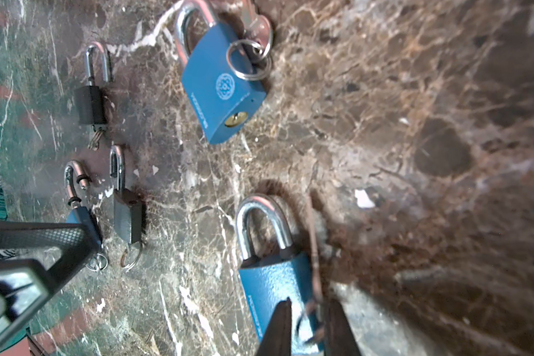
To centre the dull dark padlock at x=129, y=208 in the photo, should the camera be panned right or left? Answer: left
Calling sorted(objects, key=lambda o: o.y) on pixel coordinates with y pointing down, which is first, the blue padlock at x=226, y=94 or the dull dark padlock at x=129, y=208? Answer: the blue padlock
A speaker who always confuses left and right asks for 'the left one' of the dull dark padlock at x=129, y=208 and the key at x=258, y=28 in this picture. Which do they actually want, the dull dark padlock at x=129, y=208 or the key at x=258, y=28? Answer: the key
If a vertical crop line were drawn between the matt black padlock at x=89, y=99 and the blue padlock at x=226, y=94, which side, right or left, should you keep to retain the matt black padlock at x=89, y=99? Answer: left
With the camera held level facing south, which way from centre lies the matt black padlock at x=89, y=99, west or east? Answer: east
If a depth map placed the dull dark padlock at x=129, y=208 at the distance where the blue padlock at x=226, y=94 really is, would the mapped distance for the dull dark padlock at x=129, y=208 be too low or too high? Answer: too low
